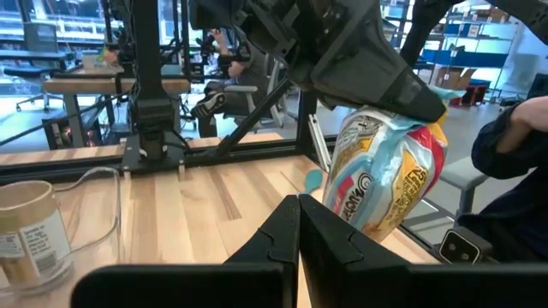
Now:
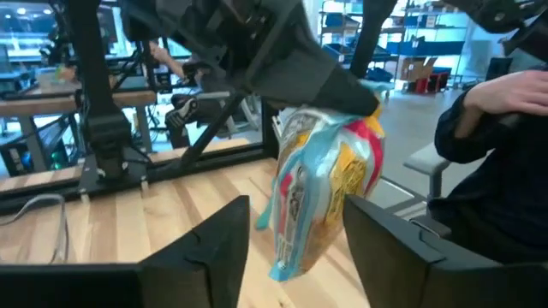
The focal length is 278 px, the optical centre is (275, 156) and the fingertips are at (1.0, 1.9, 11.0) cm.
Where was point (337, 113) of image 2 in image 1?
[400, 117]
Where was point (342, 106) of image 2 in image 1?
[407, 111]
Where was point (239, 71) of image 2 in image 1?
[303, 66]
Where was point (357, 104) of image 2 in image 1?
[422, 110]
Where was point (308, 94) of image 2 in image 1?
[373, 95]
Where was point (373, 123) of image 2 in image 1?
[437, 131]
